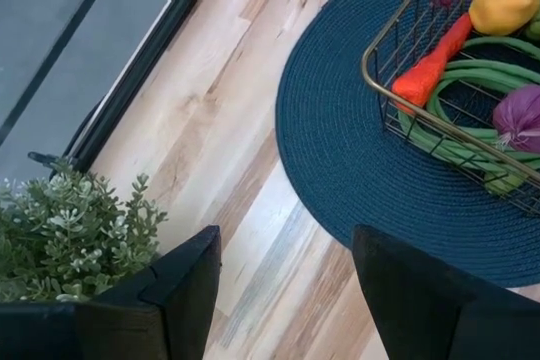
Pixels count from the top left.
* **tool tip to the bushy plant:** 0.195 m.
* **the basket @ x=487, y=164 offset from gripper (L/R):** 0.202 m to the right.
* **tool tip to the basket along axis:** 0.187 m.
